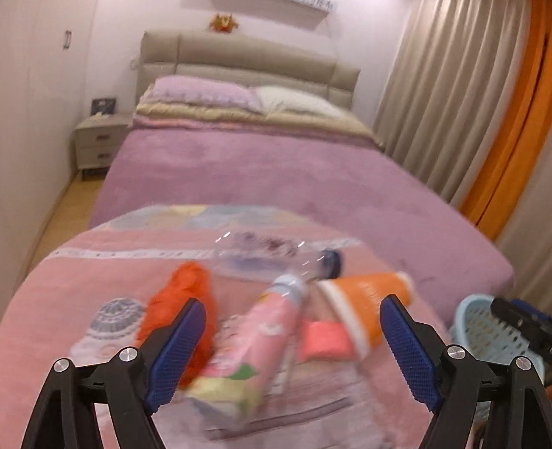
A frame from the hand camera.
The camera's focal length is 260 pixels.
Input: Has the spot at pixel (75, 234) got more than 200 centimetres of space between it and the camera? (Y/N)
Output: N
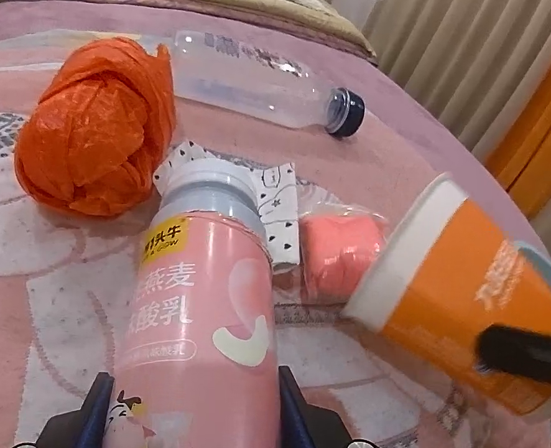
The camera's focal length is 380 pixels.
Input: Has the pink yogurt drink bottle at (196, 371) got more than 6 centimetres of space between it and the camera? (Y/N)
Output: Y
